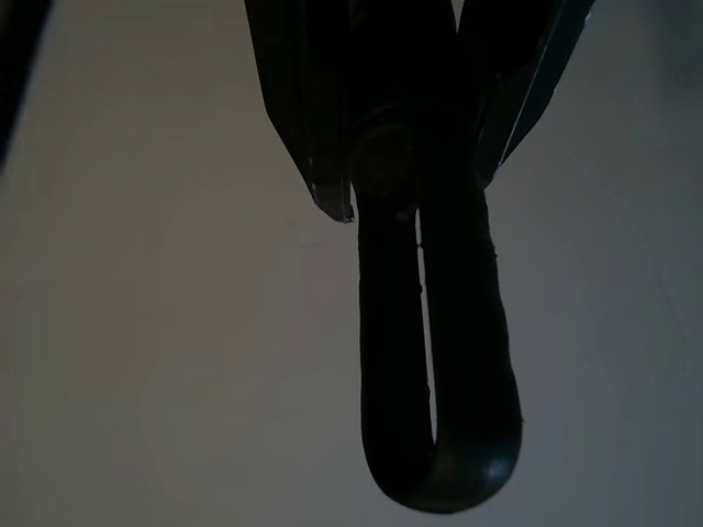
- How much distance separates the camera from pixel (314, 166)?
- 7.7 centimetres
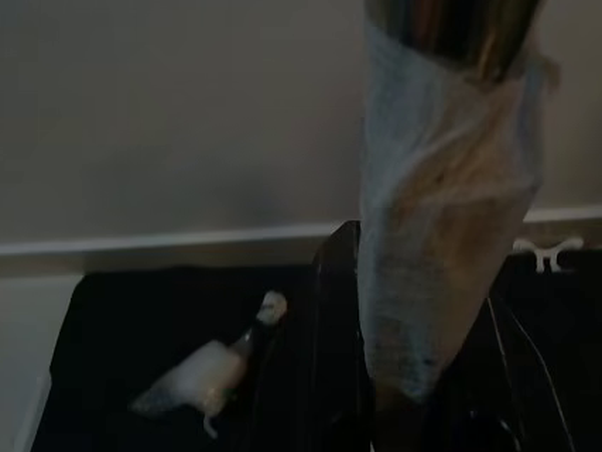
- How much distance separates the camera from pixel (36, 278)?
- 90.2 centimetres
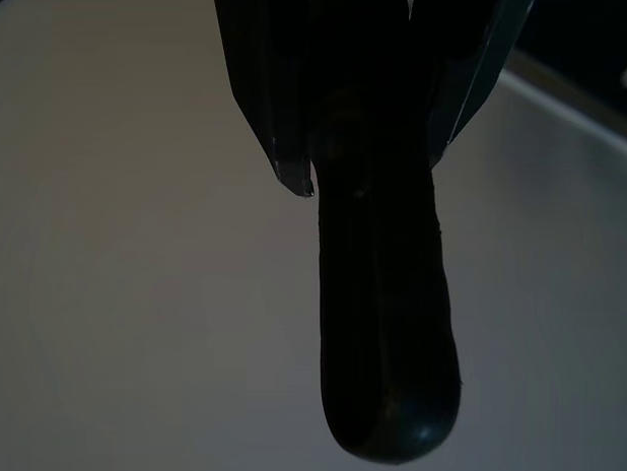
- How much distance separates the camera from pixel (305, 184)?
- 8.8 centimetres
